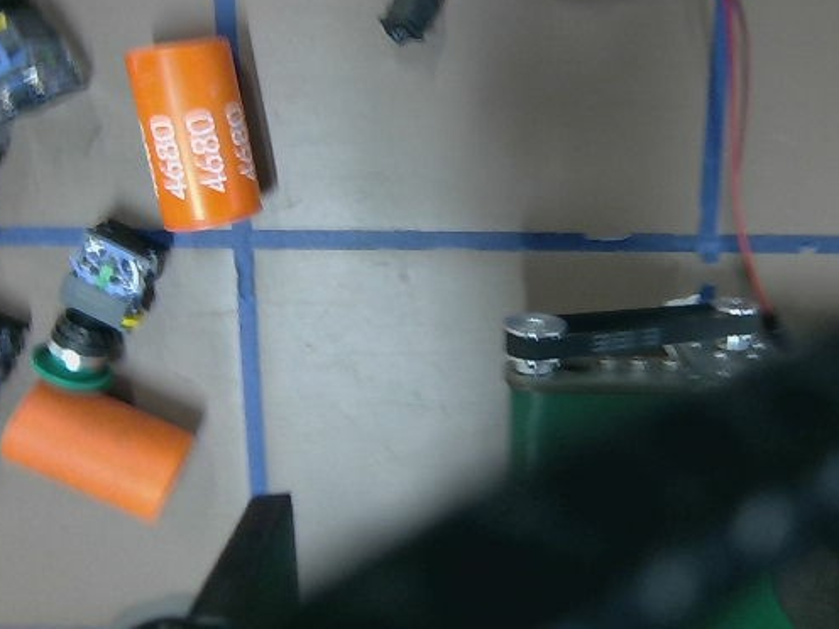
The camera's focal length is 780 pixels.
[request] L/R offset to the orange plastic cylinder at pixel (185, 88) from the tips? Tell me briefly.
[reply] 13.9cm to the left or so.
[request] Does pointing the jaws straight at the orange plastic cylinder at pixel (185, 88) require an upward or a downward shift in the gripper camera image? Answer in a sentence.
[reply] I'd say up.
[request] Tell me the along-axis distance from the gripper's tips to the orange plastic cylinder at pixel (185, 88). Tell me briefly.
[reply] Around 20.0cm to go.
